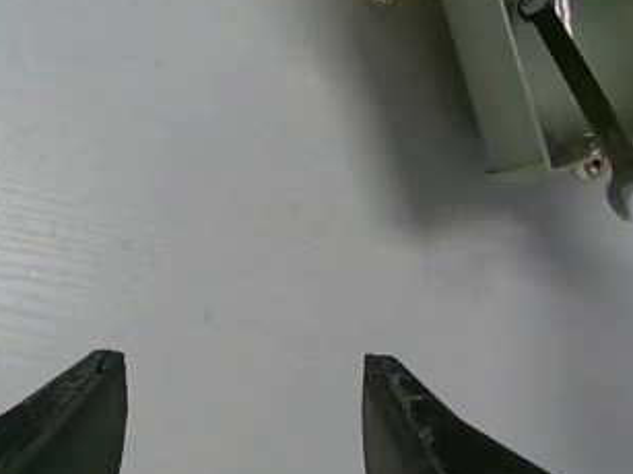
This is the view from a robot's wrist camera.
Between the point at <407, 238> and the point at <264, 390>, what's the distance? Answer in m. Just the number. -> 0.131
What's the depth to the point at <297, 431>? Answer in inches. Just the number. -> 14.8
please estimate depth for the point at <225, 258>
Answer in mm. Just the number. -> 365
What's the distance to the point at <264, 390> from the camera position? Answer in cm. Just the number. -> 36.6
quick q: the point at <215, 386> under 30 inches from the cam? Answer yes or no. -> yes
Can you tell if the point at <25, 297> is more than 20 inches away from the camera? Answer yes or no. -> no
